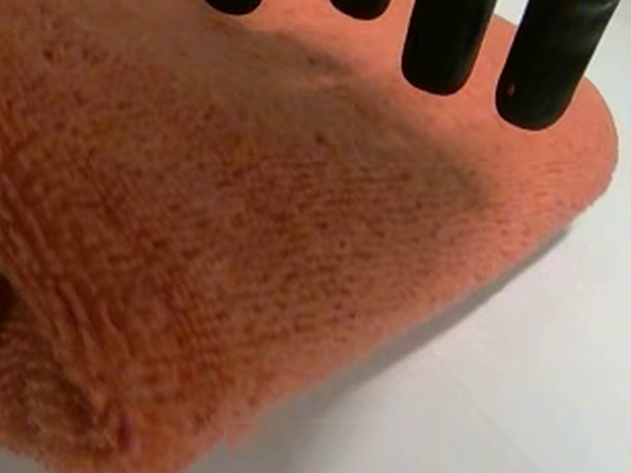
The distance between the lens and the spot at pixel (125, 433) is 0.109 m.
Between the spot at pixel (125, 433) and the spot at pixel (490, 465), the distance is 0.097 m.
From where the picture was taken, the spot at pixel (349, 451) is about 0.159 m away.
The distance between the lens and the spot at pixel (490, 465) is 0.179 m.
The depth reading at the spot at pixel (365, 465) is 0.159 m.
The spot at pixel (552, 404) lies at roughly 0.206 m from the camera.
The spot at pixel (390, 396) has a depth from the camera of 0.175 m.
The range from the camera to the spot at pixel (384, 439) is 0.166 m.
